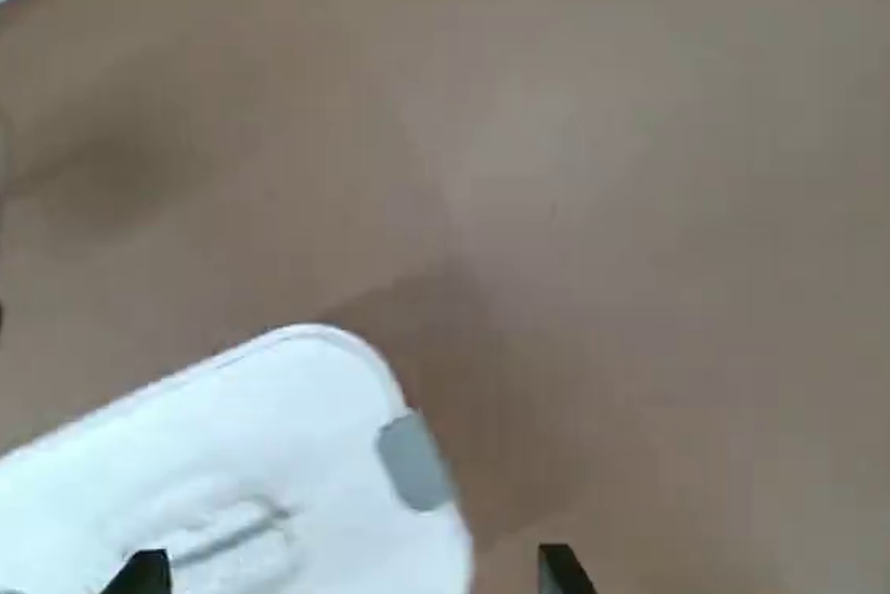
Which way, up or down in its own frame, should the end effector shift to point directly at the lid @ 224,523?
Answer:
down
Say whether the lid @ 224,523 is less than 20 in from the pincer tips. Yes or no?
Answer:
yes
